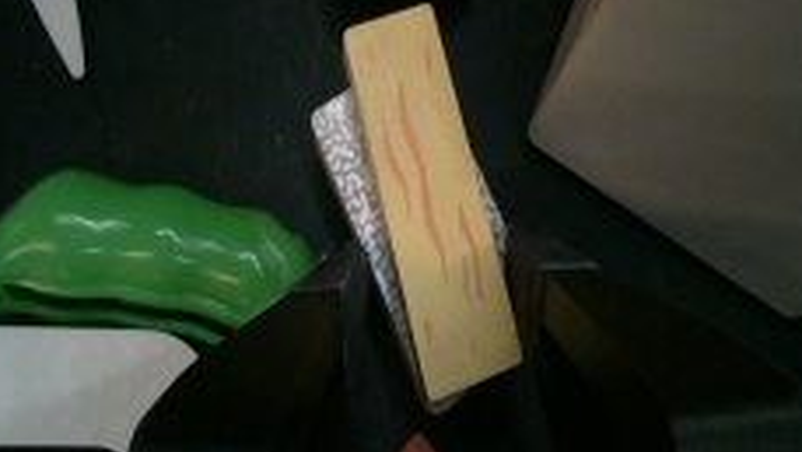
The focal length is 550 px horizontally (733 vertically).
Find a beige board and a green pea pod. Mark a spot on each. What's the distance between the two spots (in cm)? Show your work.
Beige board: at (422, 159), depth ≈ 13.8 cm
Green pea pod: at (78, 247), depth ≈ 12.8 cm
Gap in the image plane ≈ 8.2 cm
Depth gap = 13.8 - 12.8 = 1.0 cm
Distance = sqrt(gap in the image plane^2 + depth gap^2) = sqrt(8.2^2 + 1.0^2) = 8.3 cm
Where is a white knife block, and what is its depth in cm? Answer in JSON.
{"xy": [702, 75], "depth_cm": 11.7}
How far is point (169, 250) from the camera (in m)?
0.13
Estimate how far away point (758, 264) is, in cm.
15.4
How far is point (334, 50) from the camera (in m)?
0.17
